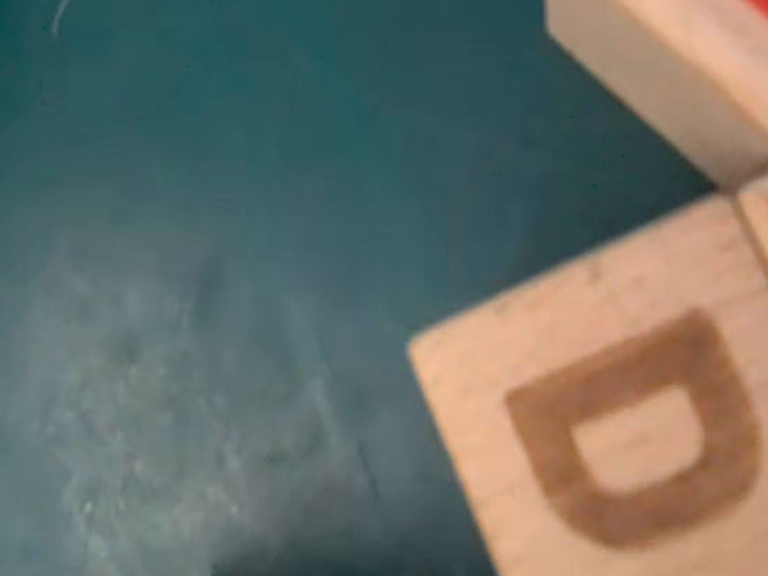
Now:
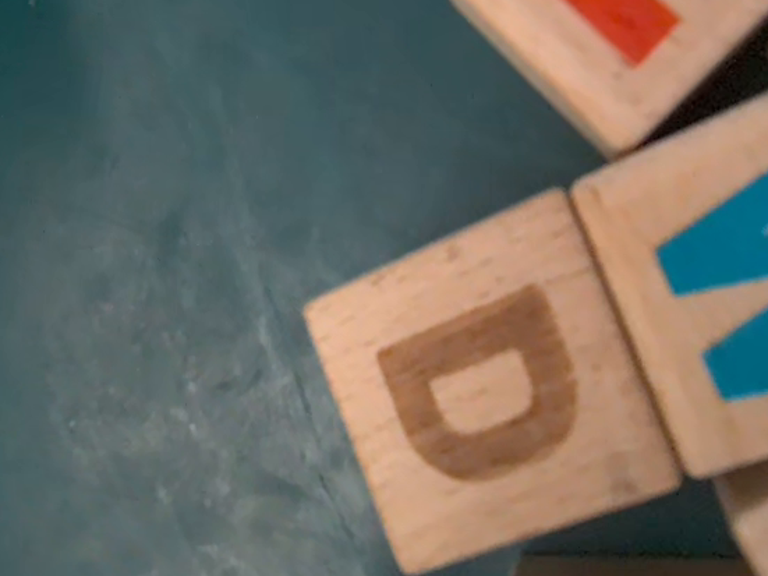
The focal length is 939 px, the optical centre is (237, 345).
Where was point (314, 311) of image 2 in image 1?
[422, 349]
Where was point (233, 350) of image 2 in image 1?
[284, 418]
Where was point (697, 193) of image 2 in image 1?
out of view
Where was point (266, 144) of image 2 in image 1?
[321, 182]
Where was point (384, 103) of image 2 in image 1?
[457, 135]
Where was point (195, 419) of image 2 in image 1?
[237, 498]
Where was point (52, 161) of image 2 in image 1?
[69, 205]
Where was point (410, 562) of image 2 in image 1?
out of view
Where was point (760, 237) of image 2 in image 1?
out of view
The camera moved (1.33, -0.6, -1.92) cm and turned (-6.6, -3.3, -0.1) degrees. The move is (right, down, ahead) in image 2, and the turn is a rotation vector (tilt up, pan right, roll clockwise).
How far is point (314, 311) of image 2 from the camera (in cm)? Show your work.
Same point in image 1: (422, 349)
Lens distortion: small
Corrected for the turn = (422, 349) rotated by (6.6, 3.3, 0.1) degrees = (480, 240)
Parallax in x = 480 − 314 = 166 px
Pixels from centre = 480 − 237 = 243 px
Depth = (focal length × move right − pixels from centre × move ahead) / parallax = (939 × 1.33 − 243 × (-1.92)) / 166 = (1248.87 − (-466.56)) / 166 = 1715.43 / 166 = 10.3 cm
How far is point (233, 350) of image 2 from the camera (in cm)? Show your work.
Same point in image 1: (284, 418)
Lens distortion: small
Corrected for the turn = (284, 418) rotated by (6.6, 3.3, 0.1) degrees = (338, 310)
Parallax in x = 338 − 233 = 105 px
Pixels from centre = 338 − 237 = 101 px
Depth = (focal length × move right − pixels from centre × move ahead) / parallax = (939 × 1.33 − 101 × (-1.92)) / 105 = (1248.87 − (-193.92)) / 105 = 1442.79 / 105 = 13.7 cm
